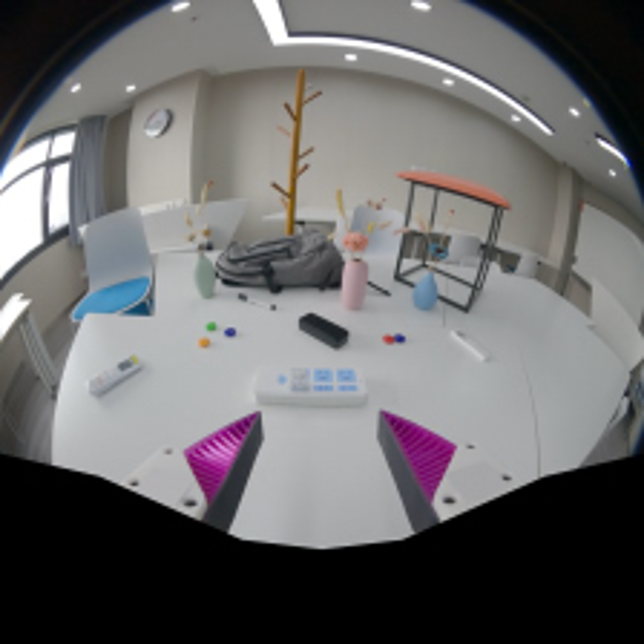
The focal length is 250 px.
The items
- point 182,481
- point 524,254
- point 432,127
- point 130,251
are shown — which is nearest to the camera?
point 182,481

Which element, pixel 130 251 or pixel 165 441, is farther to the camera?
pixel 130 251

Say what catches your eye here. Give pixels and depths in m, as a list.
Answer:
- table [518,389]: 0.497 m

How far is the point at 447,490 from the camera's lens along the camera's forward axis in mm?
68

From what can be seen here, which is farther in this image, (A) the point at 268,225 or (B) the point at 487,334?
(A) the point at 268,225

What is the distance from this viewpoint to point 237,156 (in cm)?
227.7

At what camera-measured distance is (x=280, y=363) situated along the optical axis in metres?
0.556

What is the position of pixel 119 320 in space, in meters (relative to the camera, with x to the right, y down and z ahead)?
(-0.669, -0.002, 0.622)

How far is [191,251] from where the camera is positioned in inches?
62.94

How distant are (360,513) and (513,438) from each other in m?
0.365

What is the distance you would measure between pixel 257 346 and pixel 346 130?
2703mm

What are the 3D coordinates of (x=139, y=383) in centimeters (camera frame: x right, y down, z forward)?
(-40.7, 14.0, 43.4)

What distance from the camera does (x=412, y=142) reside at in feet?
7.243

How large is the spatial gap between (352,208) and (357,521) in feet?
9.537

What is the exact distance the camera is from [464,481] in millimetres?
69

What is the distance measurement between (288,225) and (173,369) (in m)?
1.088

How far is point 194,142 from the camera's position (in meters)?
1.849

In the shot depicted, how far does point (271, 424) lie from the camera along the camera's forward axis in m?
0.414
